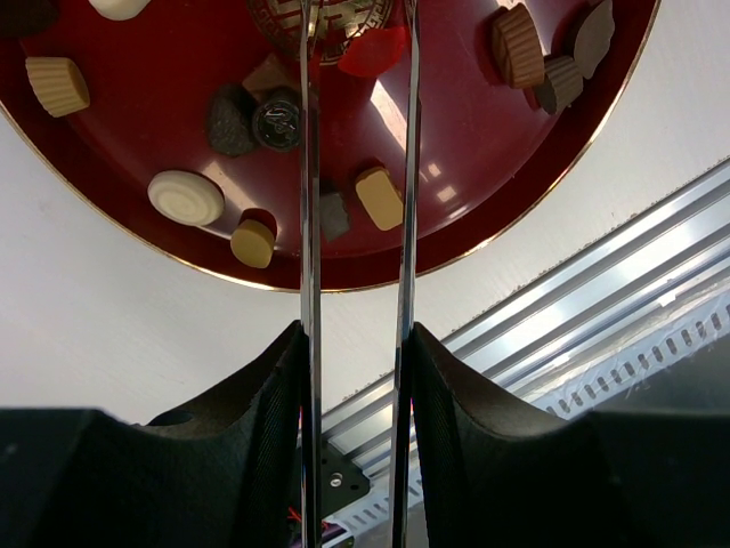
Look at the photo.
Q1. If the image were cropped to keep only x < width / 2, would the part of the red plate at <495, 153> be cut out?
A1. Yes

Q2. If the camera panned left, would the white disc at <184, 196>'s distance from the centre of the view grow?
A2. No

